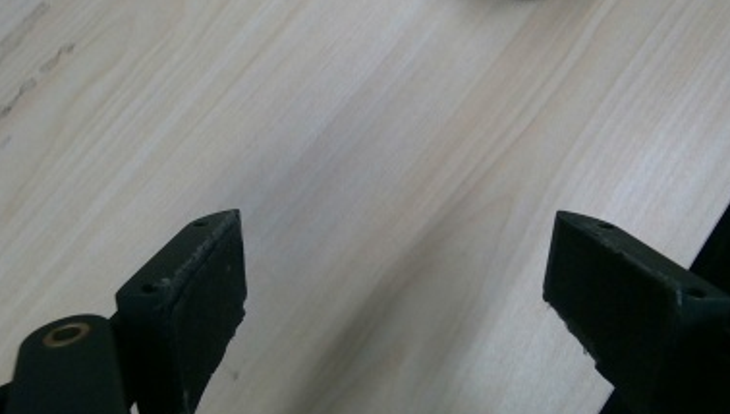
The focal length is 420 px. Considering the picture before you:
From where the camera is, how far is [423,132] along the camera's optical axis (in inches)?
6.85

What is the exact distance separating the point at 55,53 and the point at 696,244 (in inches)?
11.15

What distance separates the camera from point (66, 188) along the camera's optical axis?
0.176 metres

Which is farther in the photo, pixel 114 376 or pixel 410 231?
pixel 410 231

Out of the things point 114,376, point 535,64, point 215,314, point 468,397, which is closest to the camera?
point 114,376

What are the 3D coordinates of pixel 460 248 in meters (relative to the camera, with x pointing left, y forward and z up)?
(-0.037, 0.164, -0.016)

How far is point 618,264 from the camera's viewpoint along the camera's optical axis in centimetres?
7.7

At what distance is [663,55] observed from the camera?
17.6 cm

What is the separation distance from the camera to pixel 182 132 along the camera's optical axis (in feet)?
0.586

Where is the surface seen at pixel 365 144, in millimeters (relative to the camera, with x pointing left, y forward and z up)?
(0, 174, 26)

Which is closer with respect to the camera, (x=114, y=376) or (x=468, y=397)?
(x=114, y=376)

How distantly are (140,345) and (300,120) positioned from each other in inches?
4.98

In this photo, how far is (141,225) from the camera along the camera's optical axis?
17.1 centimetres

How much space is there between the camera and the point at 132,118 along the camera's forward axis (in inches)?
7.12

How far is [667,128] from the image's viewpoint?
17.0 centimetres

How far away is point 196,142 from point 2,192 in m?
0.087

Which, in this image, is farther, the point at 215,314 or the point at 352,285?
the point at 352,285

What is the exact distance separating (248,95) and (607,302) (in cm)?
15.5

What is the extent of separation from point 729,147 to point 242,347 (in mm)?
207

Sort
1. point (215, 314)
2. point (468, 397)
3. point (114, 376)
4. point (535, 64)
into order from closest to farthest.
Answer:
point (114, 376) < point (215, 314) < point (468, 397) < point (535, 64)

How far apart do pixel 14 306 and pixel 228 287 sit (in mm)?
141

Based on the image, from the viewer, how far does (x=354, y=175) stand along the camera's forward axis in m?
0.172

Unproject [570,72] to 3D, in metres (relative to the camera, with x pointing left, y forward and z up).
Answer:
(-0.086, 0.176, 0.056)
